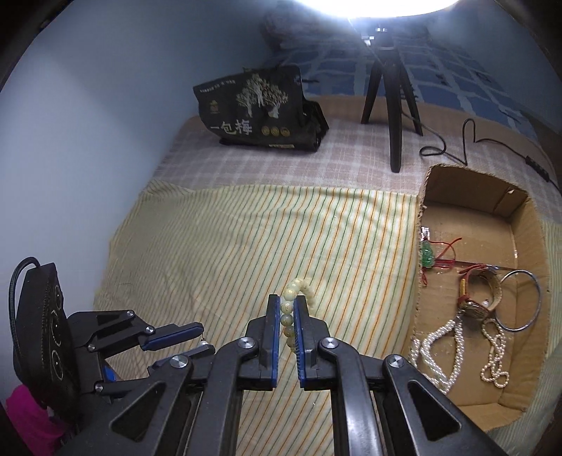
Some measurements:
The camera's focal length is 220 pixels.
<question>i need the depth for the box at 418,281
(Unit: cm) Don't use digits.</question>
<answer>fifteen centimetres</answer>
<question>Depth to the green pendant at 427,256, please. (Unit: cm) Don't use digits.</question>
<answer>twenty centimetres</answer>
<question>At what distance from the camera does pixel 405,218 appear, in cm? Don't use digits.</question>
<answer>twenty-three centimetres</answer>
